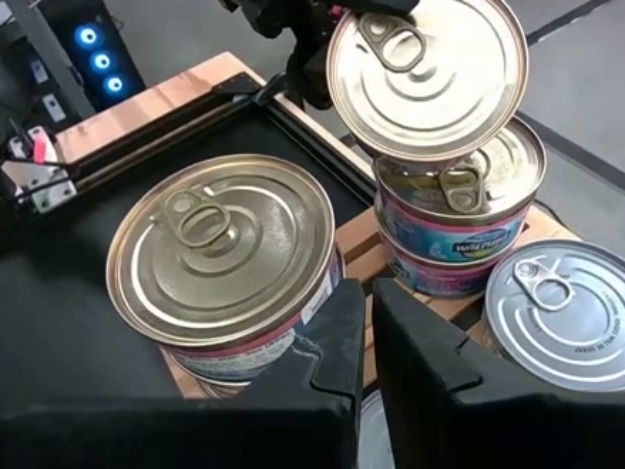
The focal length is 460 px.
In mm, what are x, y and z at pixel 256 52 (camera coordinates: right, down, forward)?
(-284, -937, 2370)

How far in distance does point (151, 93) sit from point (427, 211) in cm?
69.3

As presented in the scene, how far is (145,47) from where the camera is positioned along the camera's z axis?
258.2 cm

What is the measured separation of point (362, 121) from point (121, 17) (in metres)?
3.208

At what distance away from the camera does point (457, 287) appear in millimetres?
266

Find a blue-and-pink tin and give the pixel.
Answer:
(426, 62)

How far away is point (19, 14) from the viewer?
4.759 feet

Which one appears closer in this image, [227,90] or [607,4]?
[227,90]

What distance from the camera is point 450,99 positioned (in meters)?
0.189

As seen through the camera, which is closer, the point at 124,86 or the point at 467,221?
the point at 467,221

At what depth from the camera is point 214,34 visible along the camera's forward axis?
256.0 cm

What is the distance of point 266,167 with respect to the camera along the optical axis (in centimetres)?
19.1

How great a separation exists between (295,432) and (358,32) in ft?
0.662

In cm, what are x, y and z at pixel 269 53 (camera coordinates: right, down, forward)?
(-21.5, -91.9, 234.1)

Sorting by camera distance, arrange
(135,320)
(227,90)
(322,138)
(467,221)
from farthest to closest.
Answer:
1. (227,90)
2. (322,138)
3. (467,221)
4. (135,320)

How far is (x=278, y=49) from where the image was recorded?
7.735ft

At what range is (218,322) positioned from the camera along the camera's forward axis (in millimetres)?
156
